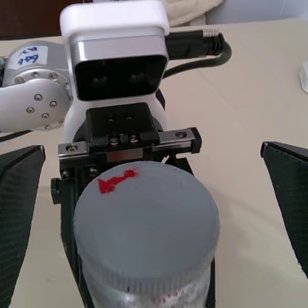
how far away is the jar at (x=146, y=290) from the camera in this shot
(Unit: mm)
89
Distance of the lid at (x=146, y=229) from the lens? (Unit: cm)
9.8
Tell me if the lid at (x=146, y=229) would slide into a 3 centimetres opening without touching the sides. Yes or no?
No.
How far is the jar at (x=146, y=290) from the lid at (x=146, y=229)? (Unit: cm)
1.7
